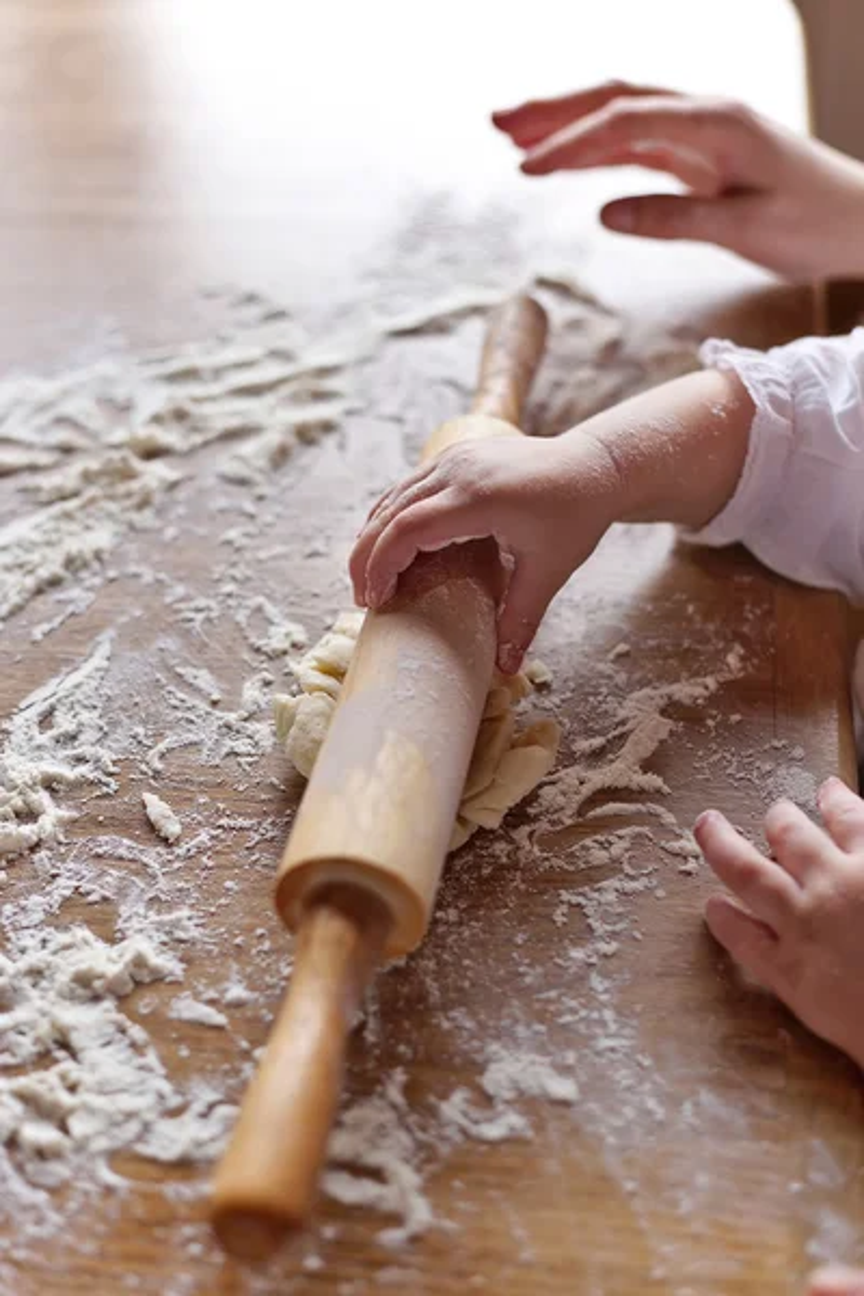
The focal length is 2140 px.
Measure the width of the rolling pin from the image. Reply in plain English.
Looks like 4.7cm.
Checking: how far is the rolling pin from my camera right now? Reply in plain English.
It's about 66.1cm away.
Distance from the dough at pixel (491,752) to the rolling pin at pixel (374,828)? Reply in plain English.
My estimate is 10.3cm.
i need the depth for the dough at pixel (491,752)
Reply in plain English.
Its depth is about 75.5cm.
